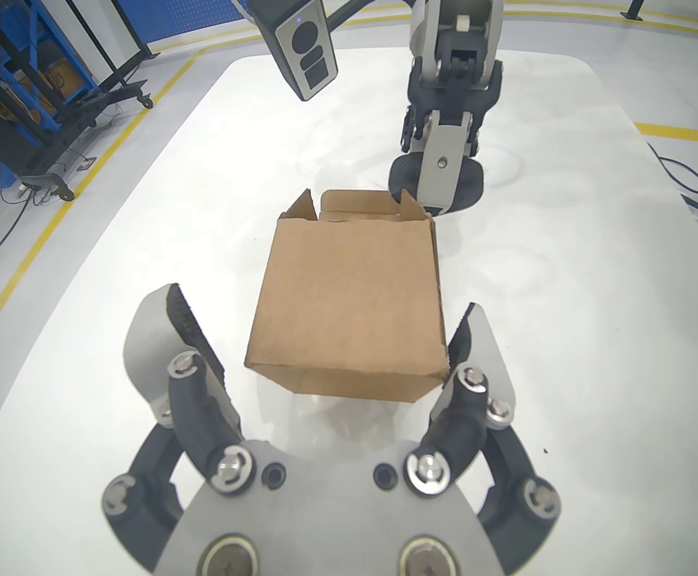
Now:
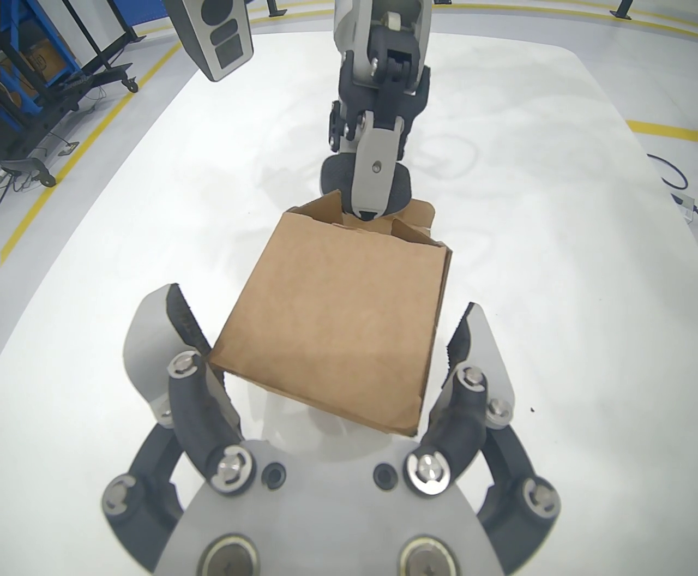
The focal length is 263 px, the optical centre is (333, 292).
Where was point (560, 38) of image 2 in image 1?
[571, 41]
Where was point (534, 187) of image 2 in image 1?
[552, 204]
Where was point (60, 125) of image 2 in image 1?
[78, 141]
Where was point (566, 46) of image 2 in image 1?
[577, 48]
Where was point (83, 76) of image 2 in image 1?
[100, 93]
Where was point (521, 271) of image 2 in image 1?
[540, 296]
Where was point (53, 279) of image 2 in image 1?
[65, 304]
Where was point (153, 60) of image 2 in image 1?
[167, 76]
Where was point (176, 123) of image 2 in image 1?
[186, 144]
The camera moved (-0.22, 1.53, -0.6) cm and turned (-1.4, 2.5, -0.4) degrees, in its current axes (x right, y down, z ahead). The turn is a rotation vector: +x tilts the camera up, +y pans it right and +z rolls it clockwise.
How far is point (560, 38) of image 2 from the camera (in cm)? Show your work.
Match in image 1: (571, 41)
Lens distortion: too large to triangulate
Depth by eye ≈ 154.6 cm
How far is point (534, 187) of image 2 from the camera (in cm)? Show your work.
Match in image 1: (552, 204)
Lens distortion: too large to triangulate
Depth by eye ≈ 23.5 cm
